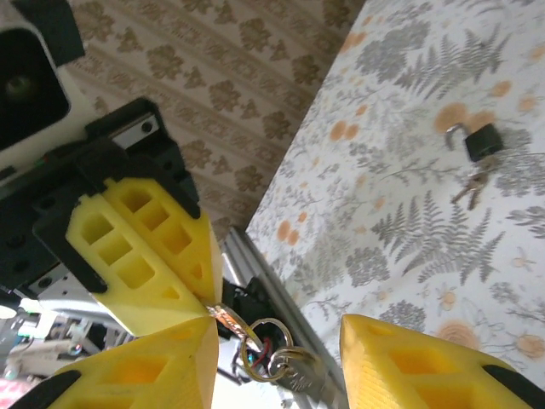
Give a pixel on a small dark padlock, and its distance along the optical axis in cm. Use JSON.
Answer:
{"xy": [482, 141], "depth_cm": 33.2}

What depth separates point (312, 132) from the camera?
65.7cm

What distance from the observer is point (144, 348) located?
7.3 cm

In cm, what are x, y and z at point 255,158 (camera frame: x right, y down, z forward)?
(-4.5, -10.7, 79.0)

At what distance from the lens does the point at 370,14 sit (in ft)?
2.094

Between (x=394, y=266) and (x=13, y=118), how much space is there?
1.206 ft

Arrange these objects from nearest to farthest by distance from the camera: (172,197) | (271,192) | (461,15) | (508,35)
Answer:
(172,197)
(508,35)
(461,15)
(271,192)

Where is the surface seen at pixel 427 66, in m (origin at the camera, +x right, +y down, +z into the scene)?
(0.210, -0.189, 0.453)

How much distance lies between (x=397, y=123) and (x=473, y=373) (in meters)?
0.450

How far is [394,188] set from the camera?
0.425m

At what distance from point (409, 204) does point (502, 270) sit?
0.427 ft

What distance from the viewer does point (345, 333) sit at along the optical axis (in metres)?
0.086

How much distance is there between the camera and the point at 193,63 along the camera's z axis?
676 millimetres

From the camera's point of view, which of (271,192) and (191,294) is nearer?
(191,294)

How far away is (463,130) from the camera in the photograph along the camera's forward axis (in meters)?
0.369

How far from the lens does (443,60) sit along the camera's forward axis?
43.3 cm

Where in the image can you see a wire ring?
(266, 344)

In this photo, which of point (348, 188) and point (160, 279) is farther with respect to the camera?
point (348, 188)

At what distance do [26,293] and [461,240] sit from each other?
34.7 centimetres
